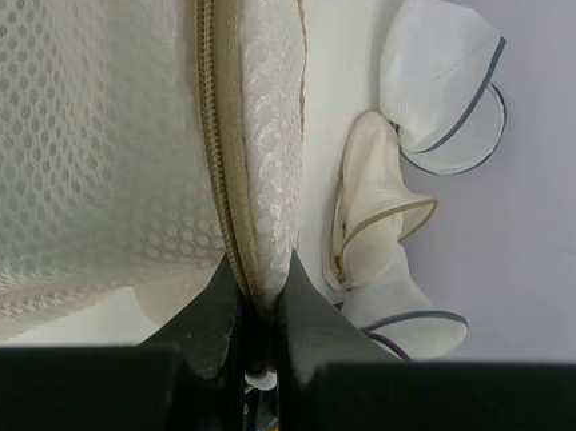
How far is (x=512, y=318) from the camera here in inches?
27.74

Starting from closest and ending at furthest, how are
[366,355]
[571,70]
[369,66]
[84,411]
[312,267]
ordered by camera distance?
[84,411] → [366,355] → [312,267] → [369,66] → [571,70]

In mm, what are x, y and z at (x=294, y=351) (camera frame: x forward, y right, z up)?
(77, 1, -20)

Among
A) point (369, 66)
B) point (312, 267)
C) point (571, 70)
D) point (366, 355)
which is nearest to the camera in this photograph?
point (366, 355)

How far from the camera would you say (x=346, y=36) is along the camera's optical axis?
0.527 m

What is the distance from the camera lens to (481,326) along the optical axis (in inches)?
28.42

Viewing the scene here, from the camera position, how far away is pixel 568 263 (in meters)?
0.674

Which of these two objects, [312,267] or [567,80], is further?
[567,80]

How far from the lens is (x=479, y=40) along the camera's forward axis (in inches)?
23.76

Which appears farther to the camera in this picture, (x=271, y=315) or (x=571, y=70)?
(x=571, y=70)

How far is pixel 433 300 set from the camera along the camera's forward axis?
74.9 centimetres

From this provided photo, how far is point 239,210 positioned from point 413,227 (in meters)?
0.602

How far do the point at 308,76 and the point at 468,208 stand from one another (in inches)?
14.29

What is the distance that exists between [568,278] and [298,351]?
2.282ft

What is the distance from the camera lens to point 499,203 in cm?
70.8

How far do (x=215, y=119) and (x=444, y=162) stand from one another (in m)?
0.617

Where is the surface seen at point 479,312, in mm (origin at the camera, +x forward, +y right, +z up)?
(723, 257, -131)

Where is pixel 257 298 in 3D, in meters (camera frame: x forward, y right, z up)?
(0.105, -0.006, -0.016)

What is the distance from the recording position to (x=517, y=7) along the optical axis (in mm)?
693

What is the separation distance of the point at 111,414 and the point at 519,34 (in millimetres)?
776

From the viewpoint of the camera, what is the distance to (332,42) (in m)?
0.501

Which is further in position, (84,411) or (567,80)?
(567,80)
